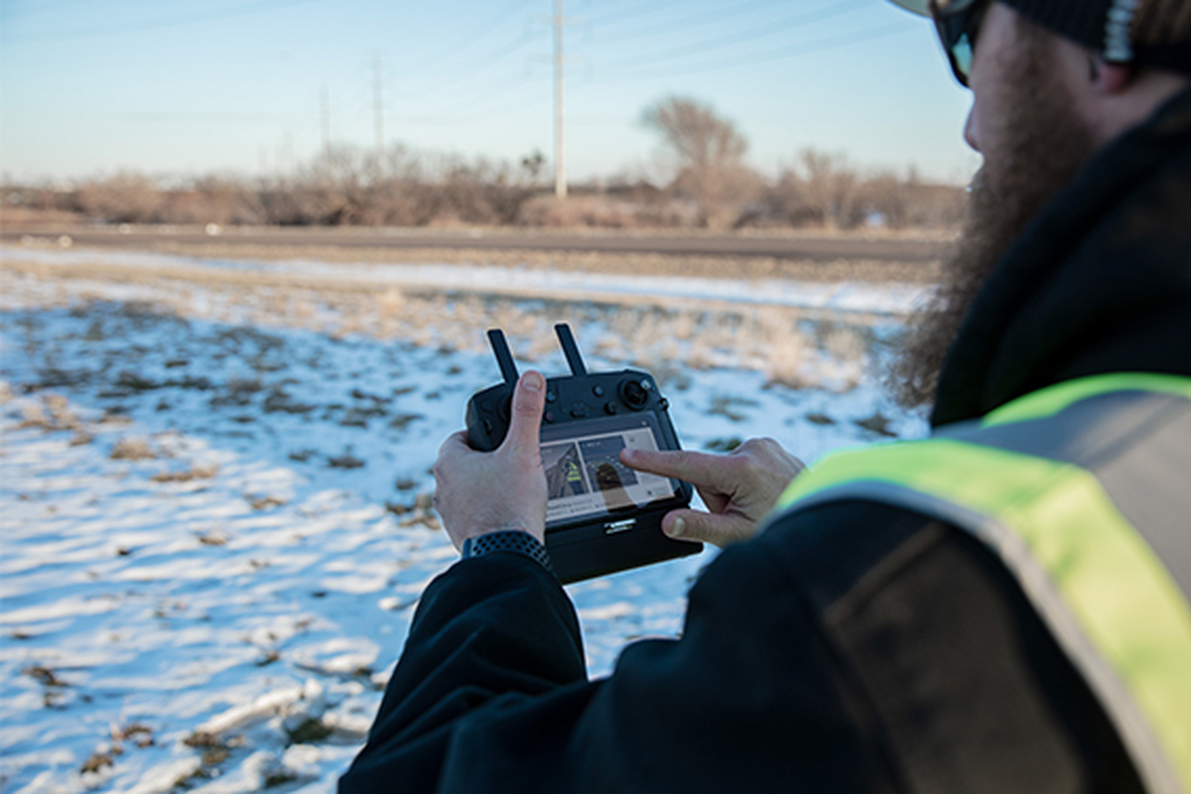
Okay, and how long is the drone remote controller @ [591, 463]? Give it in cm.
20.0
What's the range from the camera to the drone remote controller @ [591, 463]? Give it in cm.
66.9
